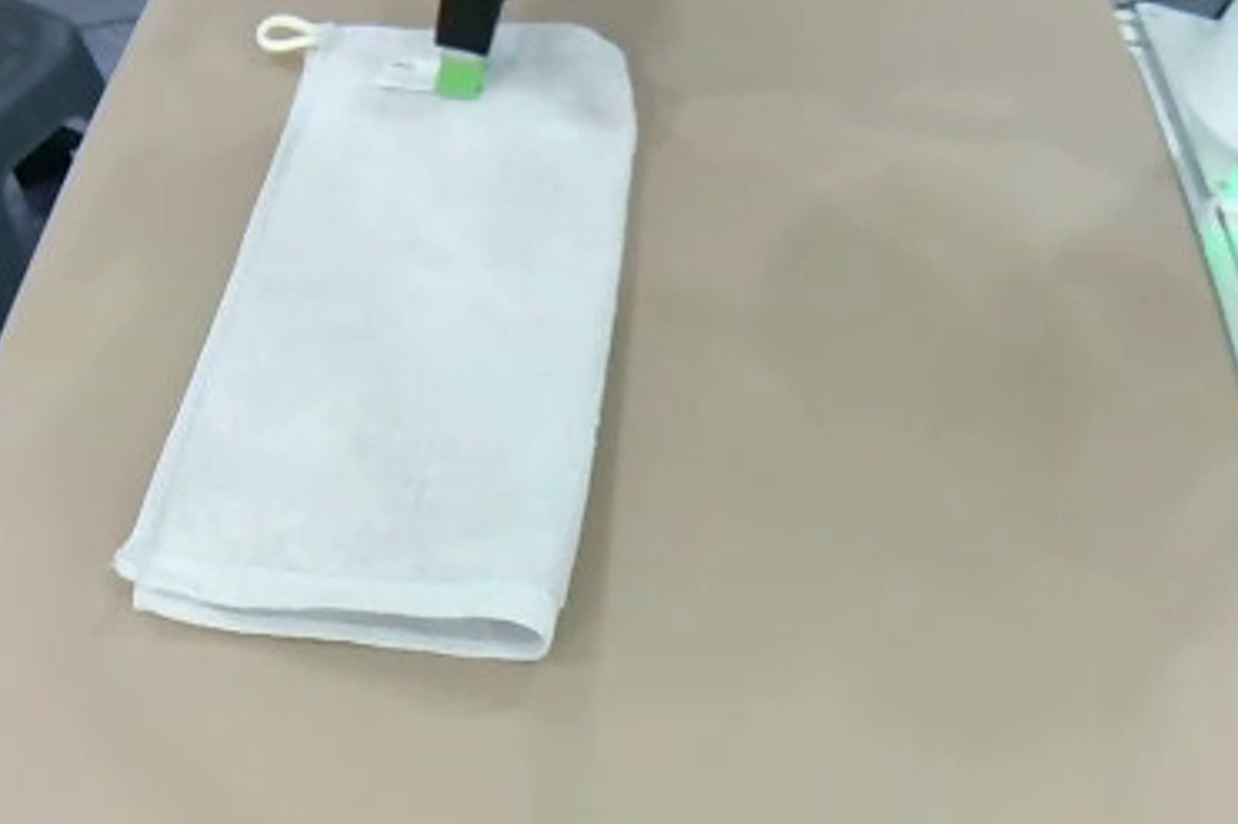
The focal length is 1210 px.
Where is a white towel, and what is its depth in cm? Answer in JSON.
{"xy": [375, 468], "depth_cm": 49.0}
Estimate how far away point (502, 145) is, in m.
0.575
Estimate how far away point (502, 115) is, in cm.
57.9
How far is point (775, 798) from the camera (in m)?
0.435
